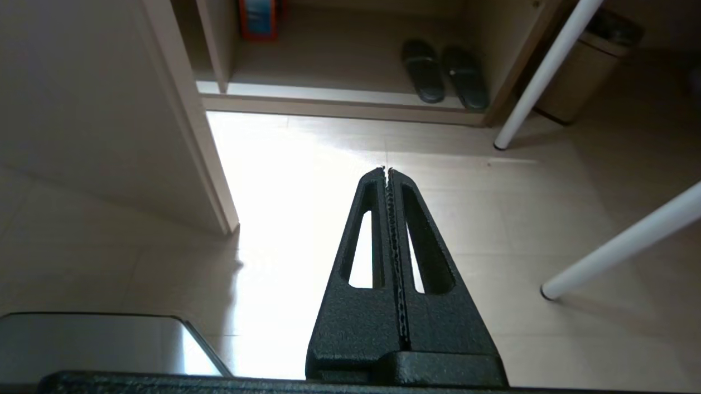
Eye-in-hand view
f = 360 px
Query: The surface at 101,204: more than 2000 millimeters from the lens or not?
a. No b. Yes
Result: a
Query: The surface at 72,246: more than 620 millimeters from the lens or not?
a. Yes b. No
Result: a
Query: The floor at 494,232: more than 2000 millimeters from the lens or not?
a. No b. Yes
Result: a
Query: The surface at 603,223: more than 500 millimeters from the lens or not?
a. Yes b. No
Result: a
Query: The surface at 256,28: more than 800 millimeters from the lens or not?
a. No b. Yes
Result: b
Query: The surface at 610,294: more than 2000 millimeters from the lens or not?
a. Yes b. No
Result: b
